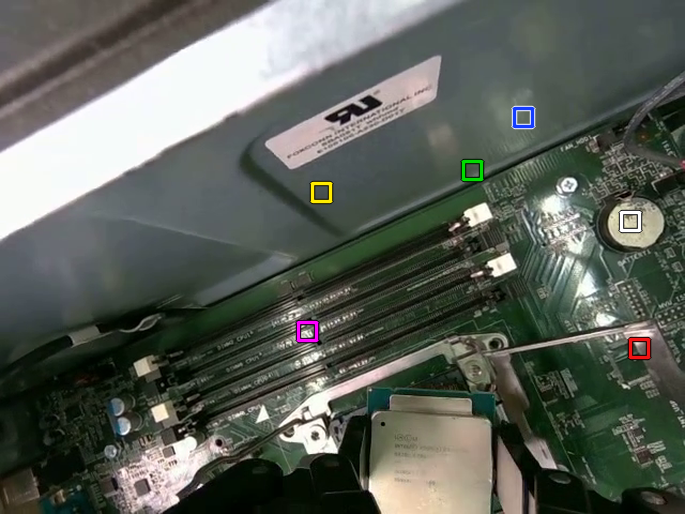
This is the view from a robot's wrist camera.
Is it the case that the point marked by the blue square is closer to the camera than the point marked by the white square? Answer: yes
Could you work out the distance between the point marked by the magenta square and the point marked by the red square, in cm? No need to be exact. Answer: Roughly 13 cm.
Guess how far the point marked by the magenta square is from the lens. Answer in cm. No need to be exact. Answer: Maybe 18 cm.
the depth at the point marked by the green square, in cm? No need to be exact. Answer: It's 16 cm away.
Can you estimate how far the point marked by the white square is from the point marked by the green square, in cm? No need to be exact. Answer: About 6 cm apart.
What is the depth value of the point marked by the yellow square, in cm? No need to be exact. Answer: Approximately 10 cm.
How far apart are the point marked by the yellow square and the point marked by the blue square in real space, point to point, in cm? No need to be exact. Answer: Somewhere around 6 cm.
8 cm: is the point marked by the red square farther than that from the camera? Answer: yes
